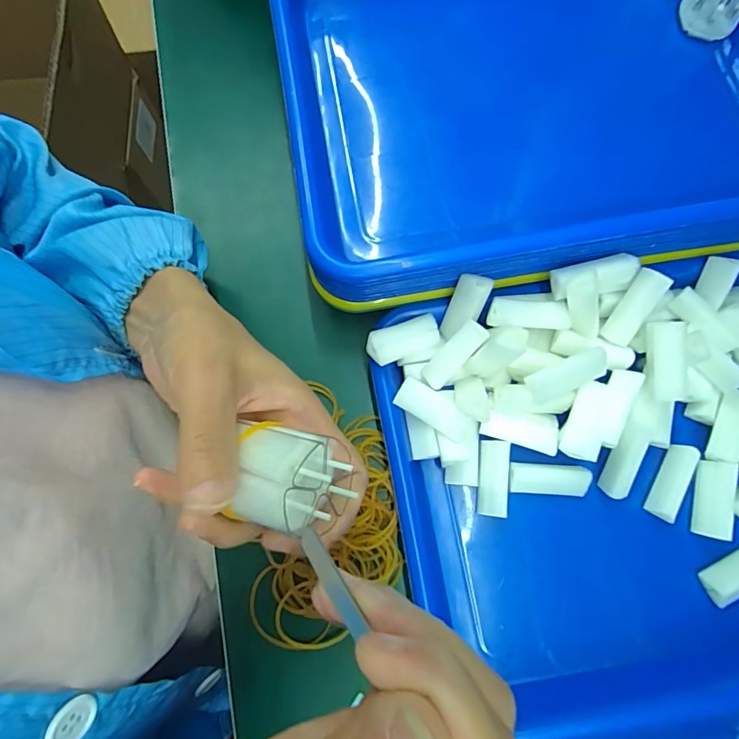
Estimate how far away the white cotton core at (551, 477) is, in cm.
28.4
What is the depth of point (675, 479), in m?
0.278
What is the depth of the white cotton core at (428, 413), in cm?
28.4
